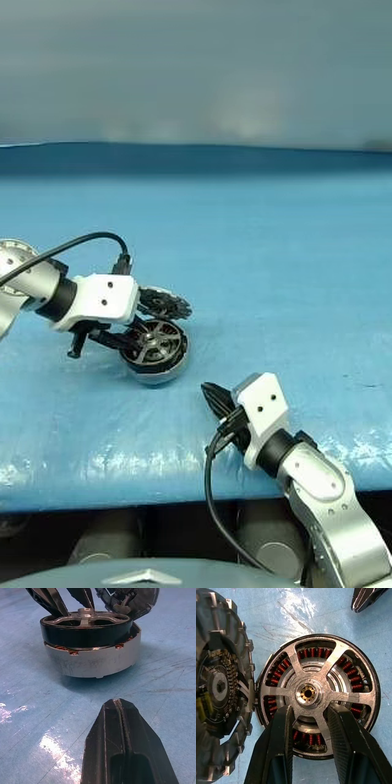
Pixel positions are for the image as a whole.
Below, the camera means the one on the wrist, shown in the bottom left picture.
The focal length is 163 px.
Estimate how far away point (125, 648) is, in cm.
13.5
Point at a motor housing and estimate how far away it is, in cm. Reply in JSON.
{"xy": [93, 661], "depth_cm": 13.1}
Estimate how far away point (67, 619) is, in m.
0.149
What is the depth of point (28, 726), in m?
0.132
